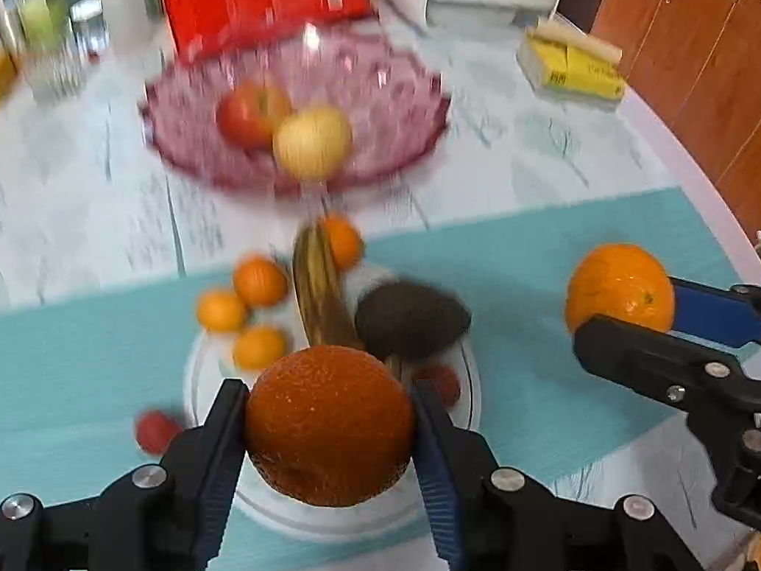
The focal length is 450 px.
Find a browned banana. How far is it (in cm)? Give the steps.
Pixel: (316, 287)
Opposite edges: (295, 295), (343, 282)
Span in the image = sqrt((343 - 295)**2 + (295 - 282)**2) = 50 px
Physical span ~ 3.3 cm
Distance = focal length * physical span / span in the image = 450 * 3.3 / 50 = 29.7 cm
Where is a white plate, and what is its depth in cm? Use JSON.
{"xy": [346, 519], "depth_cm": 25.3}
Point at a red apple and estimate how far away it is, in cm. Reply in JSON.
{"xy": [250, 114], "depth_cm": 37.9}
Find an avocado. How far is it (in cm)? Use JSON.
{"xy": [408, 320], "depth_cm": 28.0}
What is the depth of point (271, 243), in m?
0.36
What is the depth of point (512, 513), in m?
0.07
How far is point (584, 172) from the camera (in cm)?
43.5
